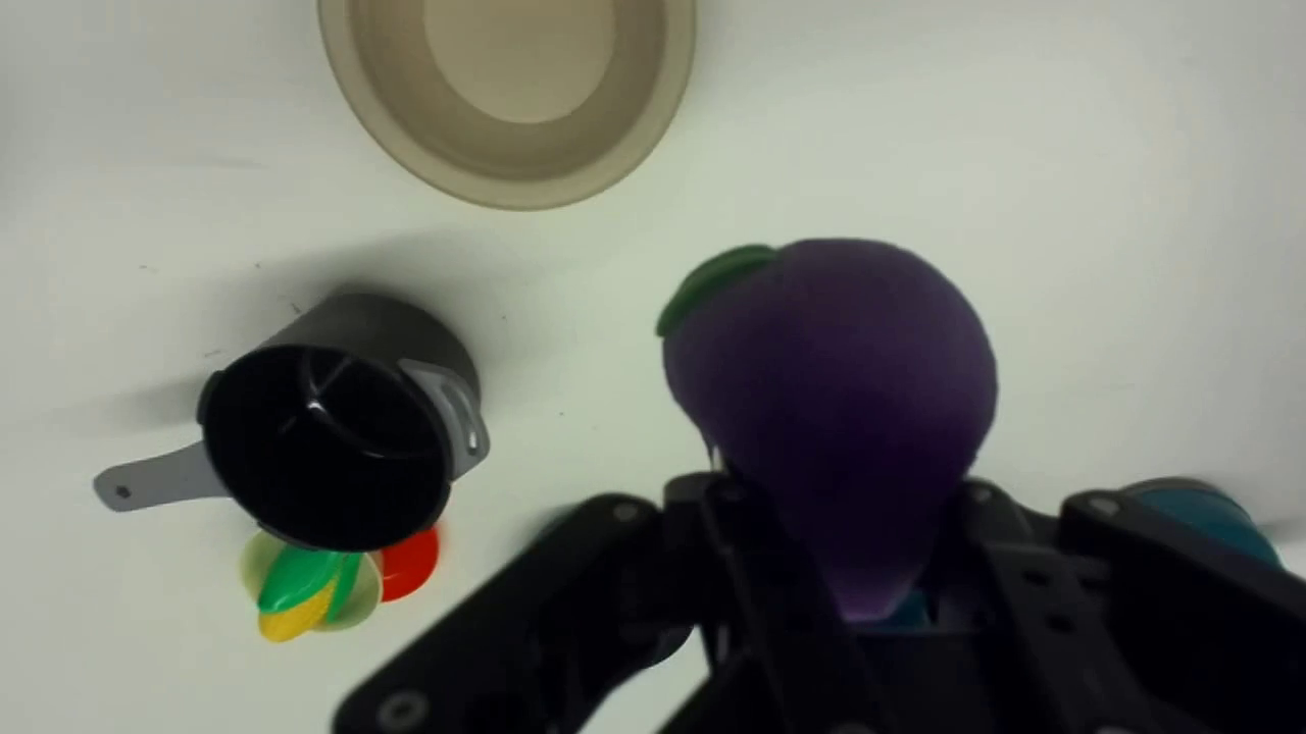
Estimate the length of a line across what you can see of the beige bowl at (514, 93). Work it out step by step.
Real span ~ 14.3 cm
Edges: (350, 105), (677, 105)
Span in the image = 677 - 350 = 327 px
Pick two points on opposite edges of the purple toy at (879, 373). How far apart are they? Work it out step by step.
Real span ~ 5.4 cm
Edges: (747, 477), (968, 304)
Span in the image = sqrt((968 - 747)**2 + (477 - 304)**2) = 281 px
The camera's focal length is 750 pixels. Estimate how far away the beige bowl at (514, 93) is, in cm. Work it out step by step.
Depth = focal length * real span / span in the image = 750 * 14.3 / 327 = 32.8 cm
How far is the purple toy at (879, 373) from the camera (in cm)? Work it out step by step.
Depth = focal length * real span / span in the image = 750 * 5.4 / 281 = 14.4 cm
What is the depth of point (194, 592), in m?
0.488
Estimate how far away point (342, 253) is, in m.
0.390
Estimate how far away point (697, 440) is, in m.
0.448
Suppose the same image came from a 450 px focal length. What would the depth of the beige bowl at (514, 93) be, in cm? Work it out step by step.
Depth = focal length * real span / span in the image = 450 * 14.3 / 327 = 19.7 cm
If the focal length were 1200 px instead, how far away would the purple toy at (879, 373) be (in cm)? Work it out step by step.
Depth = focal length * real span / span in the image = 1200 * 5.4 / 281 = 23.1 cm
